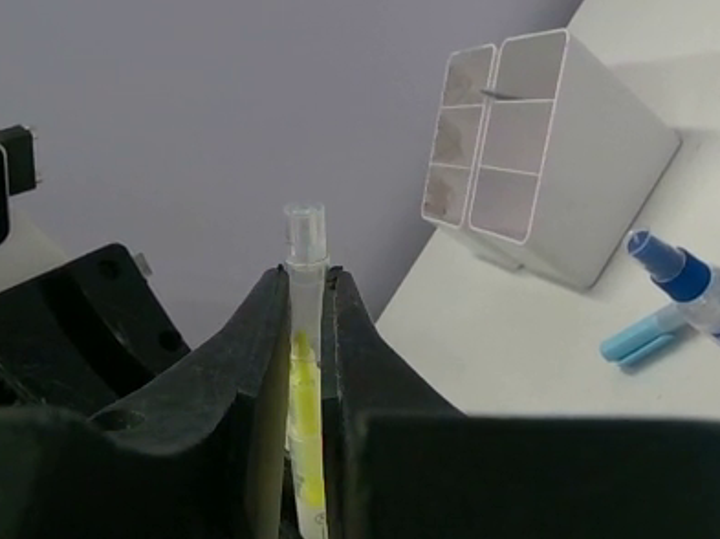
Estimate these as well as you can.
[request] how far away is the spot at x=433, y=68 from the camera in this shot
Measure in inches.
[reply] 33.1 in
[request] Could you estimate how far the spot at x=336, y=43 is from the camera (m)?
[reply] 0.794 m
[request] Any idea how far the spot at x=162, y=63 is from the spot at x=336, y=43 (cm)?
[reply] 19.5 cm
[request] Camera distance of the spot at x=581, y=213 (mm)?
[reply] 534 mm
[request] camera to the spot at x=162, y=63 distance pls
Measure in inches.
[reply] 28.9 in
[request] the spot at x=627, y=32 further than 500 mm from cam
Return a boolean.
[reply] true
